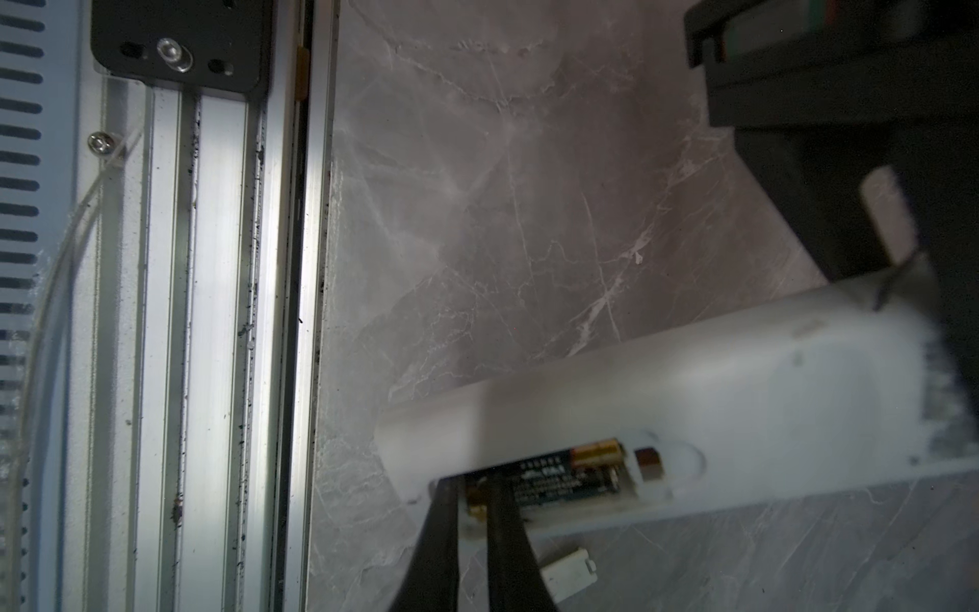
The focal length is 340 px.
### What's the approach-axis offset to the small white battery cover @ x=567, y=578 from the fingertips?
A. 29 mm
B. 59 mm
B

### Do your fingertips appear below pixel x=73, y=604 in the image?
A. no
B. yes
A

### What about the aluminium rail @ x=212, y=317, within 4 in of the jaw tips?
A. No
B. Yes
A

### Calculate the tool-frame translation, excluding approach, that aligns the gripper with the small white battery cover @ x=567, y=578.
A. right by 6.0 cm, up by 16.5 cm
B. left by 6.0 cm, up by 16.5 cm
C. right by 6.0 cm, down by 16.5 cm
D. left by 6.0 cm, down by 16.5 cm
C

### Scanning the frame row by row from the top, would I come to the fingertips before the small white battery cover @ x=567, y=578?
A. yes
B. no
A

